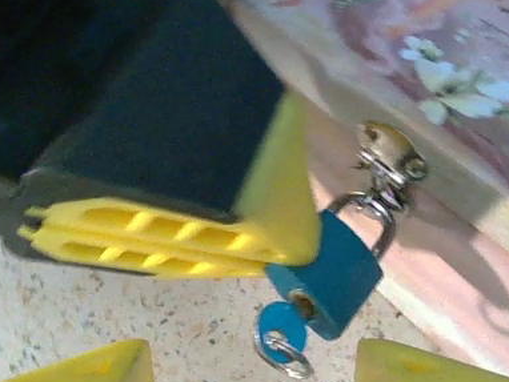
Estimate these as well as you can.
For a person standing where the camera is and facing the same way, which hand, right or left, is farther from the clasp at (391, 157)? left
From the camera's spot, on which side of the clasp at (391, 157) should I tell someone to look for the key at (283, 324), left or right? left
